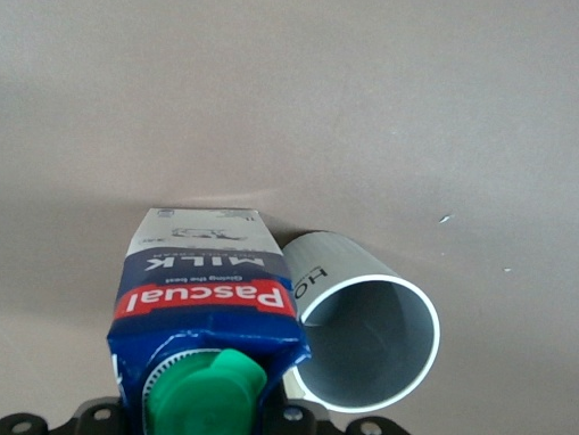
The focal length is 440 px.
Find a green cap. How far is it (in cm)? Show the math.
Position in the image: (201, 401)
Opposite edges: (146, 411), (255, 411)
Size in the image = 255 - 146 = 109 px
Real size: about 2.9 cm
Depth = focal length * real size / size in the image = 440 * 2.9 / 109 = 11.7 cm
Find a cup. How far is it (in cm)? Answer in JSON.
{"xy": [371, 322], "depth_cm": 29.7}
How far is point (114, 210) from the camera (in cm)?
29.7
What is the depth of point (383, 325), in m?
0.28
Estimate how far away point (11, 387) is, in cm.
32.3
